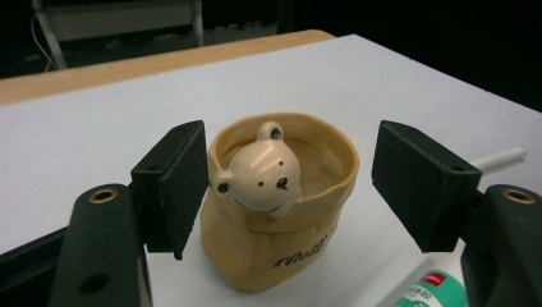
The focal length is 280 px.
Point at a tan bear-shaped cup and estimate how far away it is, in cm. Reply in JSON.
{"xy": [285, 160], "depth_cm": 10.3}
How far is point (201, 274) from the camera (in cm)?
16.9
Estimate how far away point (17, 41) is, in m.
1.300
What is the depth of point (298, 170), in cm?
10.7
